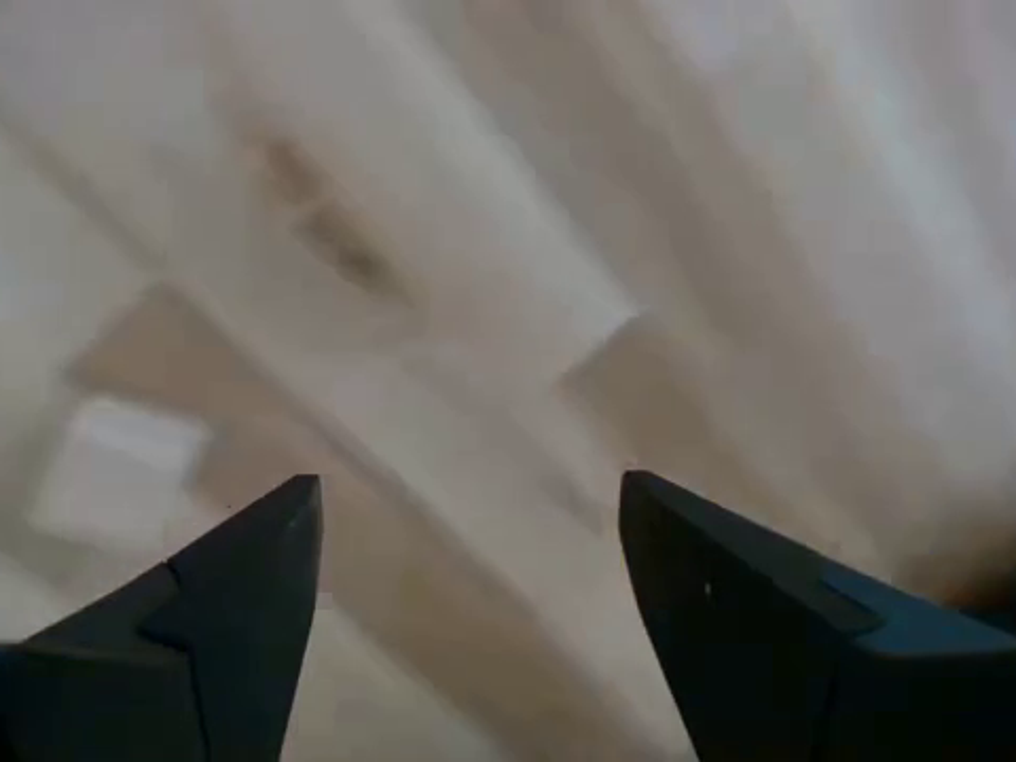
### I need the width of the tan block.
It measures about 3.9 cm.

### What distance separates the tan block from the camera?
Around 19.2 cm.

